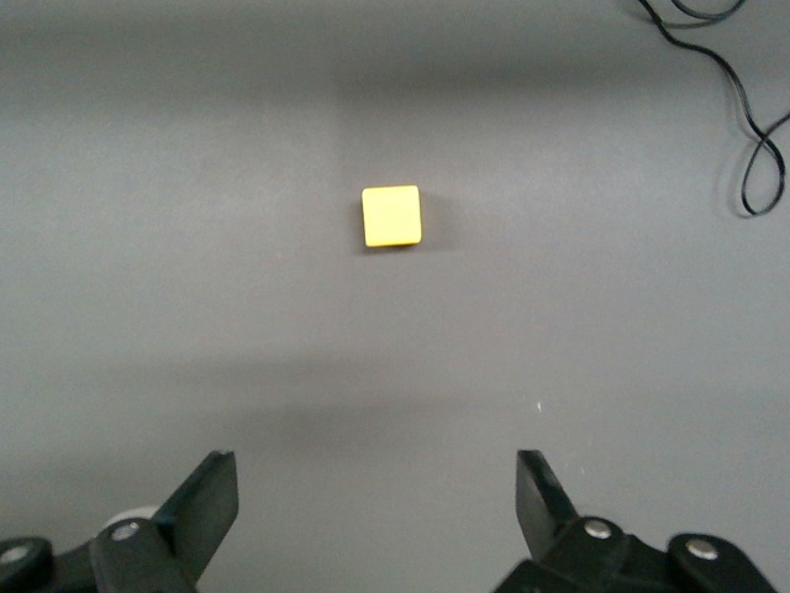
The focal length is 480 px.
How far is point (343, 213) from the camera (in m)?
0.475
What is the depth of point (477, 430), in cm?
49.6
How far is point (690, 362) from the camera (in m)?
0.475
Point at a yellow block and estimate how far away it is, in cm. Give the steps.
Location: (390, 209)
Opposite edges: (390, 187), (393, 244)
Apparent size = sqrt((393 - 390)^2 + (244 - 187)^2) = 57 px
True size: about 5.1 cm
Depth = focal length * true size / apparent size = 480 * 5.1 / 57 = 42.9 cm
